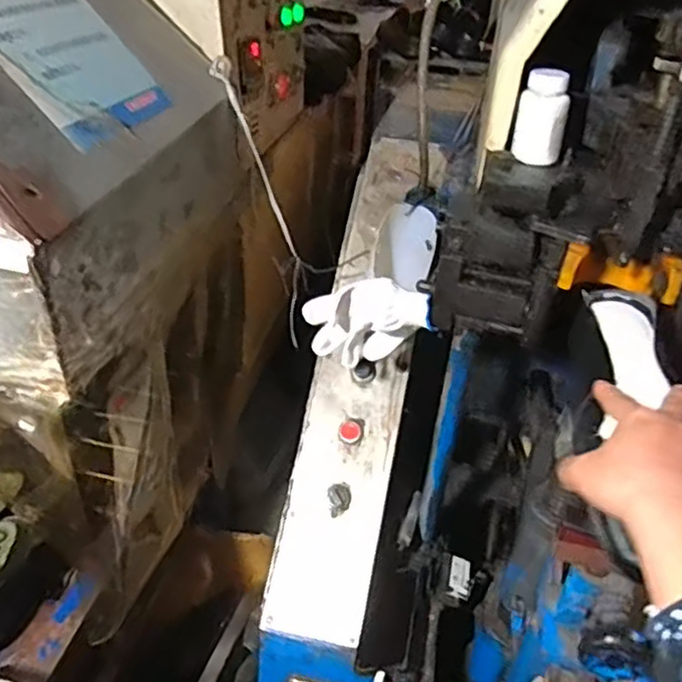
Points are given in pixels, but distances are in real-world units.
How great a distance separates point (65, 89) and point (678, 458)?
2.021ft

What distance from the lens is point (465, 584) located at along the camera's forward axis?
97.6cm

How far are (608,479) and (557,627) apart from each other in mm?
230

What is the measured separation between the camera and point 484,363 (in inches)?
43.02

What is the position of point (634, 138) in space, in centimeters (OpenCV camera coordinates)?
(28.9, -19.9, 67.5)

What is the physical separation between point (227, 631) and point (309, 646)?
36.1cm

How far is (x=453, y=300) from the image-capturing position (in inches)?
29.89

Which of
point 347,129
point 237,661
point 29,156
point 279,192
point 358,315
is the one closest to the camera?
point 29,156

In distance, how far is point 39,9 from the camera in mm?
690

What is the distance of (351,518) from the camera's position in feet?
3.005

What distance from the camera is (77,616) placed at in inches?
31.65

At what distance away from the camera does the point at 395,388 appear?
0.961 metres

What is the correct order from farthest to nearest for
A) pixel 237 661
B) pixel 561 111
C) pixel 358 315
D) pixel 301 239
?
pixel 301 239, pixel 237 661, pixel 358 315, pixel 561 111

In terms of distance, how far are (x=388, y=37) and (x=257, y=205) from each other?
1053 millimetres

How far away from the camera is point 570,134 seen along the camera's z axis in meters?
0.793

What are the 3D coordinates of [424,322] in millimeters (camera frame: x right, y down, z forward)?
(96, -22, 789)

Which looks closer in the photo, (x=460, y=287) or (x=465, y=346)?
(x=460, y=287)

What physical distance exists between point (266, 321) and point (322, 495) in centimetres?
44.0

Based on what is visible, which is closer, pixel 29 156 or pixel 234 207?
pixel 29 156

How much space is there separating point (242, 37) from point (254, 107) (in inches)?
4.17

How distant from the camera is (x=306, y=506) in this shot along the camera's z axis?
92.0 cm

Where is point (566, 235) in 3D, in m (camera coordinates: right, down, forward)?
(0.231, -0.109, 0.705)

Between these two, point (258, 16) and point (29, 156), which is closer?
point (29, 156)
